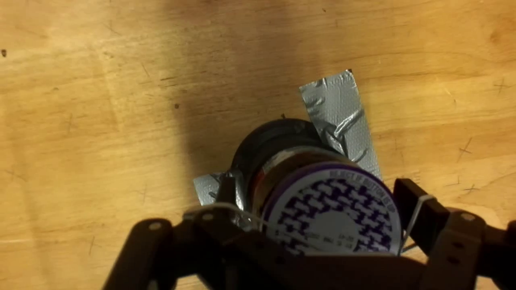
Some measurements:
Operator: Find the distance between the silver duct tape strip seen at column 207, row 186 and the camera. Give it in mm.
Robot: 263
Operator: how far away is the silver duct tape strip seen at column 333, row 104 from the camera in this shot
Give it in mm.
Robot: 257
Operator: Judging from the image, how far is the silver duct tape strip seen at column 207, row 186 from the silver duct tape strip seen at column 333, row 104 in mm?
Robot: 133
